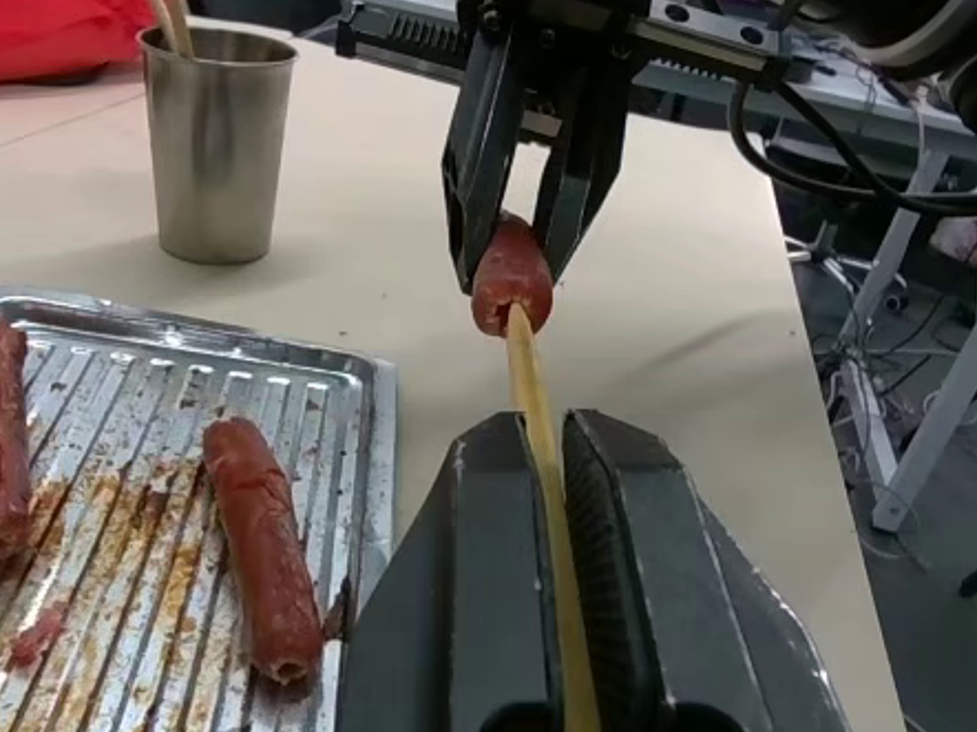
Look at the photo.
the cup seen at (219, 144) breadth (centimetres): 5.3
the tray seen at (354, 434) z-depth (centimetres): 28.0
the cup seen at (219, 144) distance from the tray seen at (354, 434) (centimetres): 15.6
the cup seen at (219, 144) depth (from camera) (centimetres): 35.9
